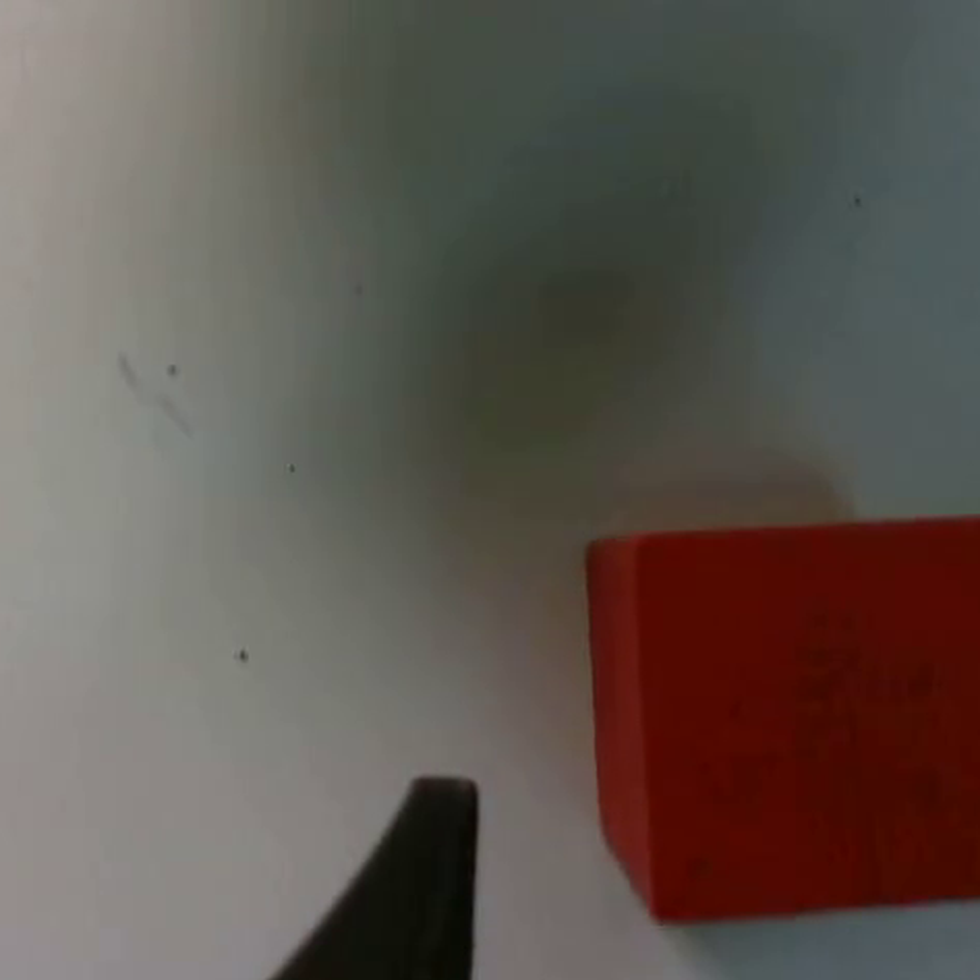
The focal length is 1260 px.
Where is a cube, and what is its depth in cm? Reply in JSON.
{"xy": [804, 715], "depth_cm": 16.2}
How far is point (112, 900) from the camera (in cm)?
19.9
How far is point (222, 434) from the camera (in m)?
0.20
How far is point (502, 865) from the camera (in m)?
0.21
